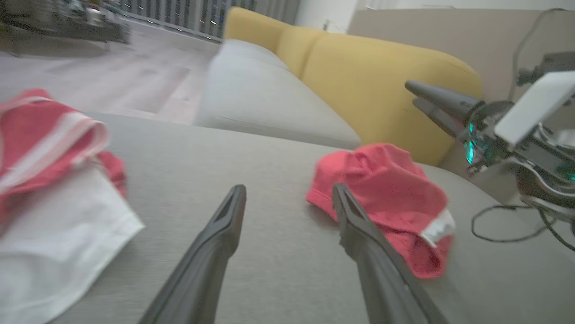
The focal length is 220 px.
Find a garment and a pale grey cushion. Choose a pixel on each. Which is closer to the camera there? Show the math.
Garment: at (402, 200), depth ≈ 29.9 cm
Pale grey cushion: at (258, 101), depth ≈ 70.6 cm
Depths: 29.9 < 70.6
Answer: garment
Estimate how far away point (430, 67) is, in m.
0.667
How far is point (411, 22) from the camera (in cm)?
113.5
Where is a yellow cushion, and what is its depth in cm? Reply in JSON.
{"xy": [298, 39], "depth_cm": 188.8}
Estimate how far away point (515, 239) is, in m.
0.409
